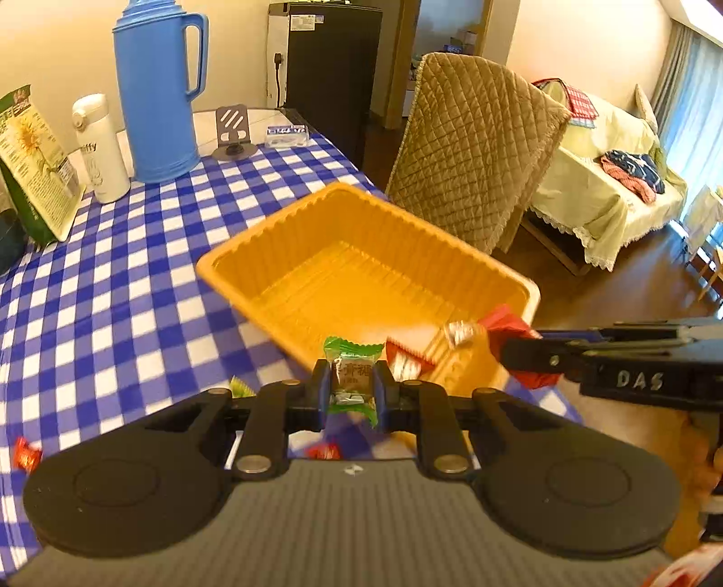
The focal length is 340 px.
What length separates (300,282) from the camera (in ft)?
1.225

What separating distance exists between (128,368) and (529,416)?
0.335 meters

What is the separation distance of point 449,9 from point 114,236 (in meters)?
4.641

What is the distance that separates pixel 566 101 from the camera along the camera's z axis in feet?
4.452

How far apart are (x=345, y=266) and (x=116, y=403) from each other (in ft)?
0.965

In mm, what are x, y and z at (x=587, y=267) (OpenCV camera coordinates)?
(1328, -103, 1580)

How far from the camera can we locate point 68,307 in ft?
1.001

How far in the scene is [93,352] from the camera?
0.274m

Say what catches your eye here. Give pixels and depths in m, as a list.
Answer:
- blue-checked bench (112,280): 0.342 m
- green-wrapped candy (352,376): 0.141 m
- white flask (100,149): 0.384 m

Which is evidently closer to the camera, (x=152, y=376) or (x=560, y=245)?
(x=152, y=376)

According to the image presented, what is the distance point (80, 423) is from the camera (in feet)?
0.727

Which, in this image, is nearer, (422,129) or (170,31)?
(170,31)

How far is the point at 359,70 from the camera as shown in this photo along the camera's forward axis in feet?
3.019

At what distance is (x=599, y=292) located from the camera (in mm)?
1573

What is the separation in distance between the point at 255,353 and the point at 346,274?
0.142 metres

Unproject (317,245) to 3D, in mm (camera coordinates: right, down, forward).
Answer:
(-42, -48, 404)

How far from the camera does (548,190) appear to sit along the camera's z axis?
161.2 centimetres

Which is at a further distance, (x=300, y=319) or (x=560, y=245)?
(x=560, y=245)
